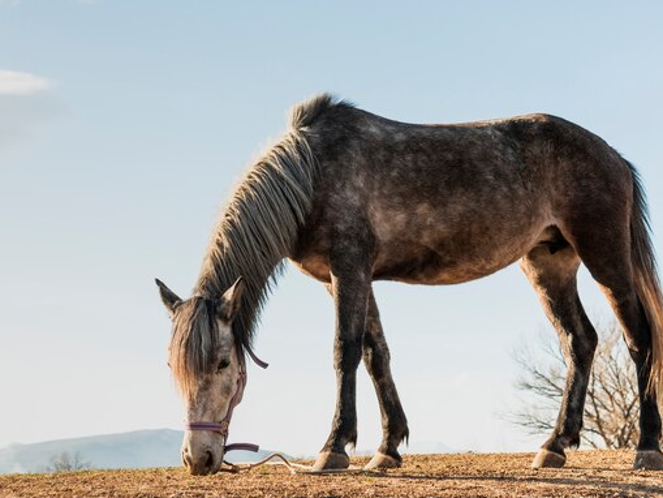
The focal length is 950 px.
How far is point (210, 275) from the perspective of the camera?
7558 millimetres

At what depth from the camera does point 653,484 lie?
765cm

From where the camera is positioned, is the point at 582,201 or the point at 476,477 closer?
the point at 476,477

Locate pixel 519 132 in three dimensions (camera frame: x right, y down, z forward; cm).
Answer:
(192, -119, 969)

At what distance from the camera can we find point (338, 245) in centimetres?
802

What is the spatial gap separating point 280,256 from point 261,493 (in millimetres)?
2254

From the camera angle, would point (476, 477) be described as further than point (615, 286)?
No

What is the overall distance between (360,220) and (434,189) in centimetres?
97

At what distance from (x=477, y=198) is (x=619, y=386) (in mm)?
18454

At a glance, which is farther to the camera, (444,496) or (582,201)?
(582,201)

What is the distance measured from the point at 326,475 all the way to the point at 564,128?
184 inches

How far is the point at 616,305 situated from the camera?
31.7 feet

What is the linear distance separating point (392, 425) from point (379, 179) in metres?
2.26

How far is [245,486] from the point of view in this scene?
6610 millimetres

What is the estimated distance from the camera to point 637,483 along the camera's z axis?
7.66m

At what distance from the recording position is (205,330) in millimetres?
6888

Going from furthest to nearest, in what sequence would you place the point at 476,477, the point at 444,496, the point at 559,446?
the point at 559,446 → the point at 476,477 → the point at 444,496

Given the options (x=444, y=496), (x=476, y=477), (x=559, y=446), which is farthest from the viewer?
(x=559, y=446)

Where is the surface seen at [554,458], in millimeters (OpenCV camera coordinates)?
(2142, 2011, 9103)

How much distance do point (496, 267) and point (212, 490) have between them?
13.3 ft

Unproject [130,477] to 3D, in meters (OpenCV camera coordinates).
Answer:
(-1.83, 2.08, 8.63)

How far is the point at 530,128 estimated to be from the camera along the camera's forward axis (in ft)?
32.0

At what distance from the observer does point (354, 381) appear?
7774 mm
